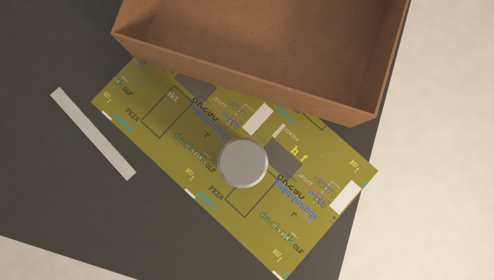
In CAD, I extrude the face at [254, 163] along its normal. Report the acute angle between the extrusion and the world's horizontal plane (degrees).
90

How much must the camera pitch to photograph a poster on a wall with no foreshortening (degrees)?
84

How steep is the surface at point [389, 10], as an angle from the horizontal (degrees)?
90

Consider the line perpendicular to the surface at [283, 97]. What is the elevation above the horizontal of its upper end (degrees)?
0

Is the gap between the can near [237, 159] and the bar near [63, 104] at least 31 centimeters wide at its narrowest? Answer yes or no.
no

